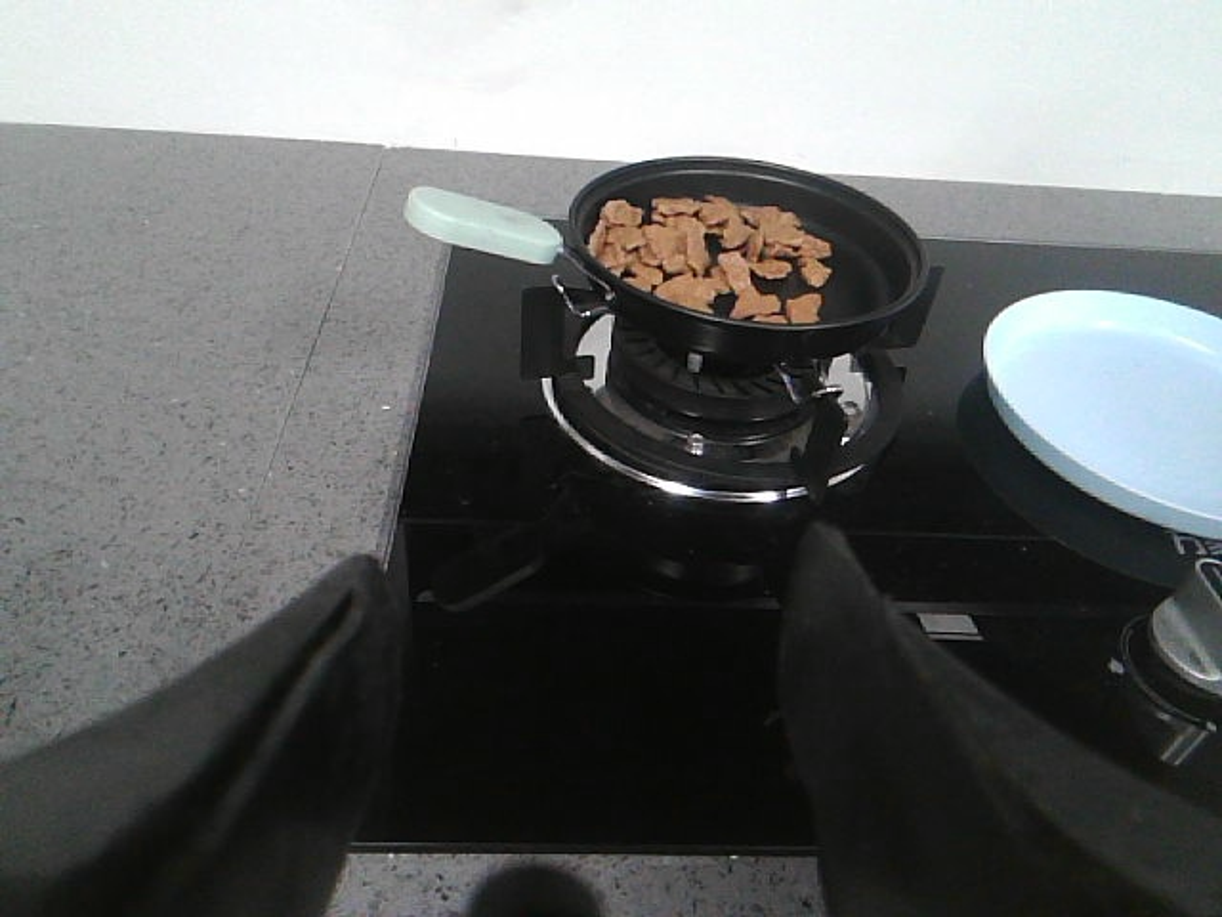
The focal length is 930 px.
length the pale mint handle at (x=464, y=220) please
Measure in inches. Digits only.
2.5
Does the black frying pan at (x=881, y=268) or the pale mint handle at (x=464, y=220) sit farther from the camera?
black frying pan
